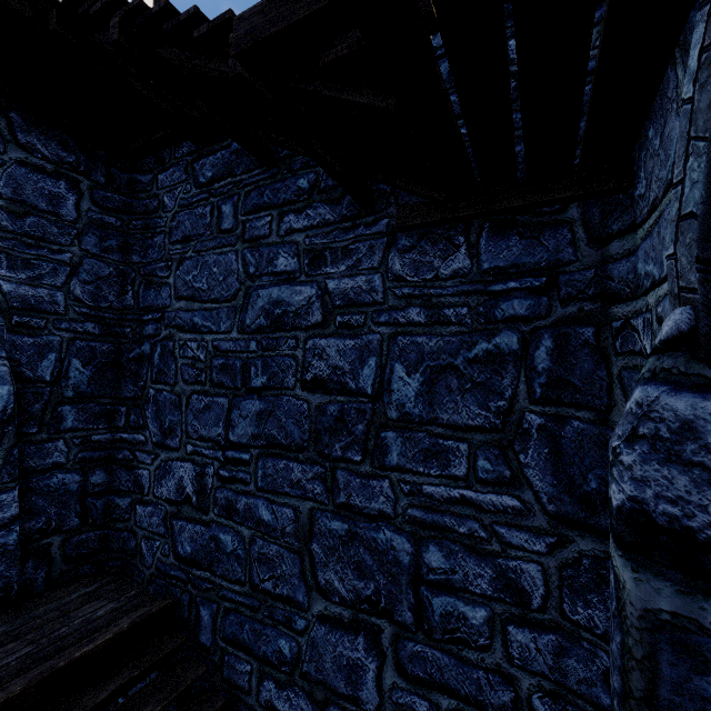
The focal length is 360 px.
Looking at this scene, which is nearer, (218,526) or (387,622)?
(387,622)

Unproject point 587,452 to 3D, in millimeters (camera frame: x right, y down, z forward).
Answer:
(1607, 675, 2467)

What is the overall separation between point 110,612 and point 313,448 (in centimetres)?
305

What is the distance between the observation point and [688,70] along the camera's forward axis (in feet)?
3.65

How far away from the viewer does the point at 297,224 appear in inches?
153

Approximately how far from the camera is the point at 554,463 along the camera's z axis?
2613 mm

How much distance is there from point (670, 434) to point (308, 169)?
12.8 feet

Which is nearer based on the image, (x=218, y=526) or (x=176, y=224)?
(x=218, y=526)

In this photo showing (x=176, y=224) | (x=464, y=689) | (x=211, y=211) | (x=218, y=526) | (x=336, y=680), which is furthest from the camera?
(x=176, y=224)

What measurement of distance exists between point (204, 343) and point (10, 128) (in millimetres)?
3328

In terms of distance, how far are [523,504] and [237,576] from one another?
125 inches

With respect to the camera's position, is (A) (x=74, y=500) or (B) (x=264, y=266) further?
(A) (x=74, y=500)

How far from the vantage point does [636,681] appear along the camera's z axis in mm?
1152

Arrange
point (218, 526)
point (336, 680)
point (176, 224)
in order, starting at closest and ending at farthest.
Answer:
point (336, 680)
point (218, 526)
point (176, 224)

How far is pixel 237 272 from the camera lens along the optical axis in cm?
428

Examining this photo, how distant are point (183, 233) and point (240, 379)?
88.8 inches

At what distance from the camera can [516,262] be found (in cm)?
283

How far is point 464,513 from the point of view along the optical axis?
2.88 m

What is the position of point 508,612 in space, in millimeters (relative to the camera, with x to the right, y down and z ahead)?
(1156, 1946, 2689)

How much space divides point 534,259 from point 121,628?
5.33m

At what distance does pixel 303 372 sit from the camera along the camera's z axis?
12.2 ft

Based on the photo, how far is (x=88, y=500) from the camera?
4.84m

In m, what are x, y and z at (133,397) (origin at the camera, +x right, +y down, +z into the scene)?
(-3.15, 0.59, 5.05)
